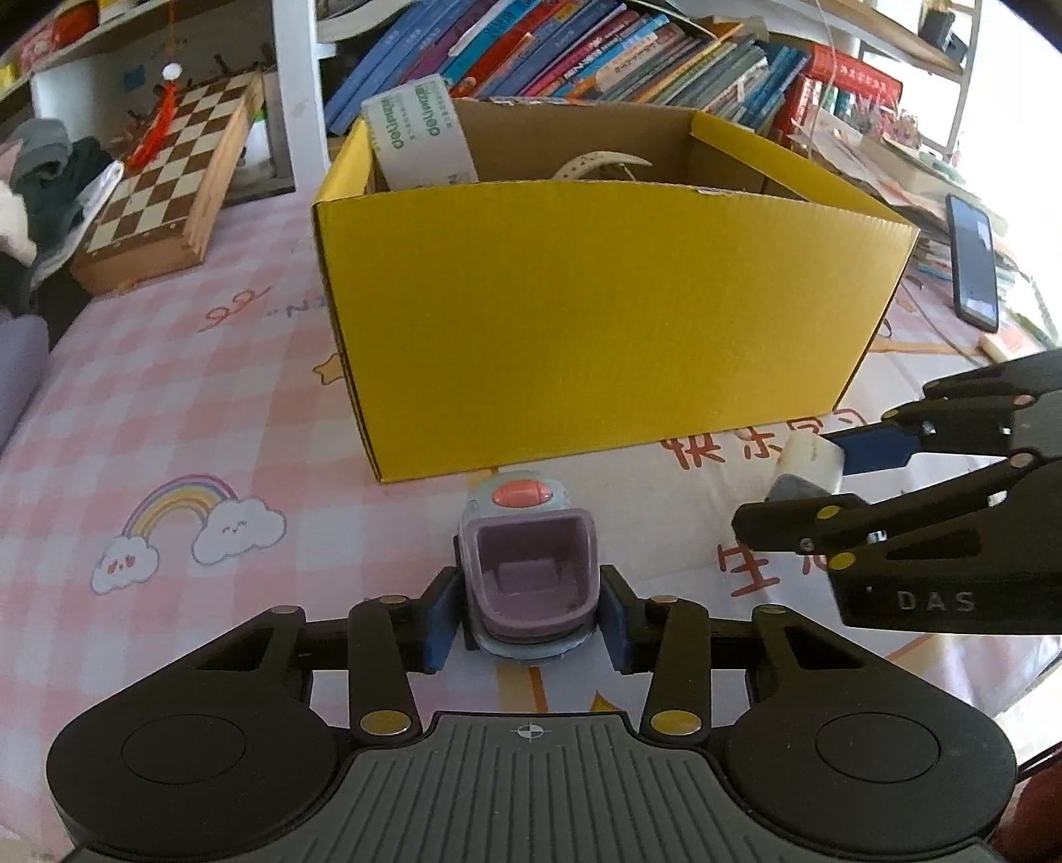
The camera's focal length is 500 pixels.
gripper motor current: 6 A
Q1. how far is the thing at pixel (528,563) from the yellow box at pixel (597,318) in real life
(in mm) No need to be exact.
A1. 80 mm

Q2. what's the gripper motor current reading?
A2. 6 A

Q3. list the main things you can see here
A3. two black grippers, a yellow cardboard box, books, a checkerboard, a phone, a patterned tablecloth

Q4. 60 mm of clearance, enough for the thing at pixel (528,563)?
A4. Yes

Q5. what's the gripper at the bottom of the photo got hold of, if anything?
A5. it has a small plastic thing with a hollow purple middle between its fingers.

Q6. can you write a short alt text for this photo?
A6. a black gripper works on a pink and white checked tablecloth, with another gripper at the right and a bookshelf behind.

